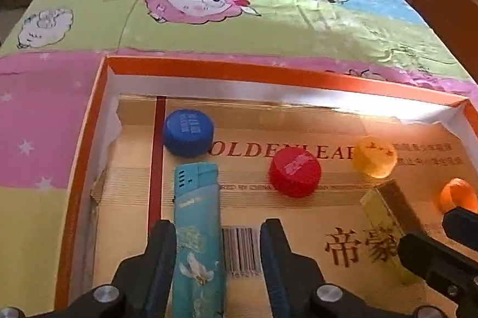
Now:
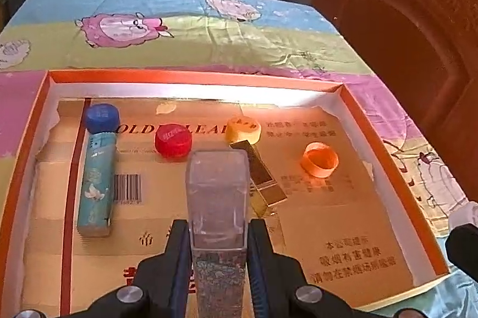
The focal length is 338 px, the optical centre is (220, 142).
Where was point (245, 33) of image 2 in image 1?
[340, 17]
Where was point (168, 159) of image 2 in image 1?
[289, 201]
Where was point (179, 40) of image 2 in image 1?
[268, 20]
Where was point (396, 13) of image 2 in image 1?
[474, 7]
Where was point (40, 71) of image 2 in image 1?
[89, 53]
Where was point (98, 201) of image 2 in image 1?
[204, 283]
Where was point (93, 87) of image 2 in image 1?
[168, 83]
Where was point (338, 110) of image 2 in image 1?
[460, 129]
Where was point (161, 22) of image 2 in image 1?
out of view
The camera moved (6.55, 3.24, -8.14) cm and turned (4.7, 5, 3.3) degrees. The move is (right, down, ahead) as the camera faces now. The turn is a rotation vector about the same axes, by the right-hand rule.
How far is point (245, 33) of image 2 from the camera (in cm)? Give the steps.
Same point in image 1: (340, 17)
Lens distortion: too large to triangulate
Depth: about 46.2 cm
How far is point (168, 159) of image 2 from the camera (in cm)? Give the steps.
Same point in image 1: (289, 201)
Lens distortion: small
Corrected for the turn = (289, 201) rotated by (-4.7, -5, -3.3) degrees = (264, 226)
Parallax in x = 264 - 168 = 96 px
Pixels from centre = 264 - 220 = 44 px
Depth = (focal length * move right - pixels from centre * move ahead) / parallax = (338 * 6.55 - 44 * (-8.14)) / 96 = (2213.9 - (-358.16)) / 96 = 2572.06 / 96 = 26.8 cm
